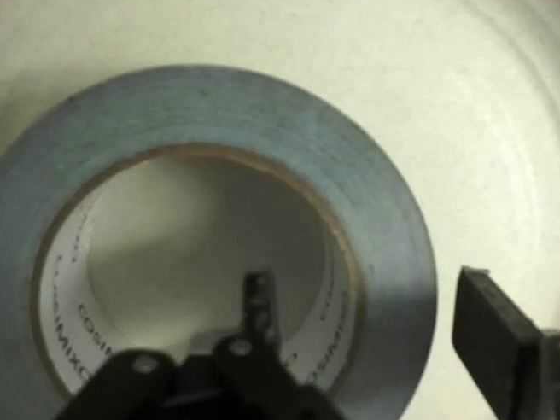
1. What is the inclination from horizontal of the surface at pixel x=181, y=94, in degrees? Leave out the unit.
8
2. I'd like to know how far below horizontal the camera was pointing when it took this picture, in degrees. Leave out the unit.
81
